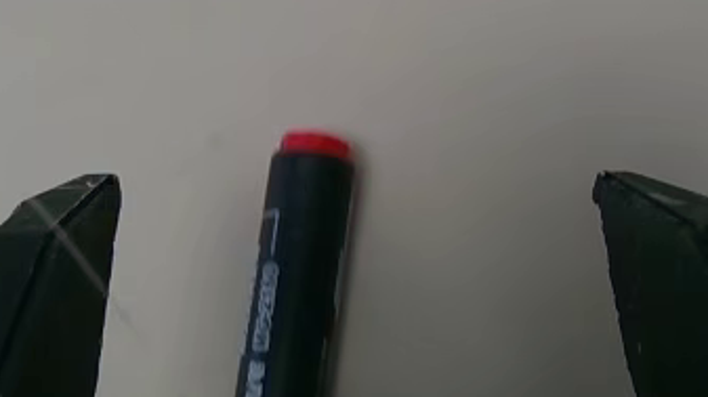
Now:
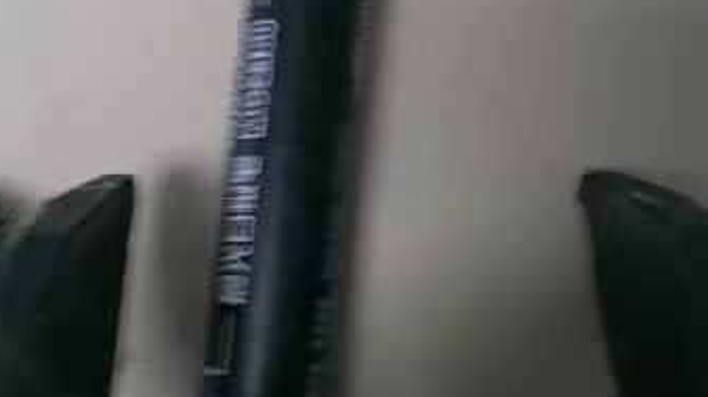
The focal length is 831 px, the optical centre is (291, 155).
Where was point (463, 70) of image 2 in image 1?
[414, 306]
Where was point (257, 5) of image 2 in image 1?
[263, 253]
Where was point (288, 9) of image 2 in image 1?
[287, 256]
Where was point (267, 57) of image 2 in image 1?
[270, 291]
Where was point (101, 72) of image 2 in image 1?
[144, 296]
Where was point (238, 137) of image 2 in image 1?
[248, 349]
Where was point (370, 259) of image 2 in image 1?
out of view
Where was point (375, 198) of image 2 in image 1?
out of view
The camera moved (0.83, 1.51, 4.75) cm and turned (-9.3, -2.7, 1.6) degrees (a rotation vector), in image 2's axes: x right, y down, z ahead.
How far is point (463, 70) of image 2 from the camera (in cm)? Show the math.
Same point in image 1: (414, 306)
Lens distortion: small
Without the rotation = (414, 306) rotated by (9.3, 2.7, -1.6) degrees = (454, 166)
Parallax in y = 166 - 70 = 96 px
Pixels from centre = 166 - 155 = 11 px
Depth = (focal length * move down - pixels from centre * move ahead) / parallax = (831 * 1.51 - 11 * 4.75) / 96 = (1254.81 - 52.25) / 96 = 1202.56 / 96 = 12.5 cm
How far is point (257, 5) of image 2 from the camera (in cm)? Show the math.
Same point in image 1: (263, 253)
Lens distortion: small
Without the rotation = (263, 253) rotated by (9.3, 2.7, -1.6) degrees = (303, 118)
Parallax in y = 118 - 5 = 113 px
Pixels from centre = 118 - 155 = -37 px
Depth = (focal length * move down - pixels from centre * move ahead) / parallax = (831 * 1.51 - (-37) * 4.75) / 113 = (1254.81 - (-175.75)) / 113 = 1430.56 / 113 = 12.7 cm
